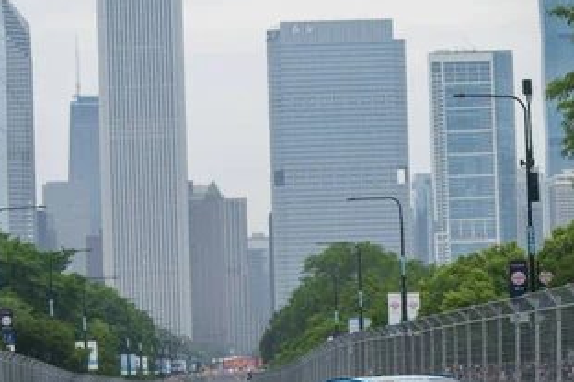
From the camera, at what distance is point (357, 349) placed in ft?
253

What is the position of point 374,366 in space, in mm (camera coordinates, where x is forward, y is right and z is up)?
(69215, 2889, -5808)

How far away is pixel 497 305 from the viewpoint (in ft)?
142

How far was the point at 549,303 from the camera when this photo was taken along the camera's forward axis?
3882cm

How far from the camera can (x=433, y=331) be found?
171 ft

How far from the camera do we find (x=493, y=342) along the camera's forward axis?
44119mm

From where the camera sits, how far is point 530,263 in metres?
60.7

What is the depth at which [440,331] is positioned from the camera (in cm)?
5097

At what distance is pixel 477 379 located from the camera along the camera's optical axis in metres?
46.0

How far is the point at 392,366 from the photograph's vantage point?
62.9 m

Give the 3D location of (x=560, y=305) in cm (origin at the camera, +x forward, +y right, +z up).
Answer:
(3782, 494, -208)
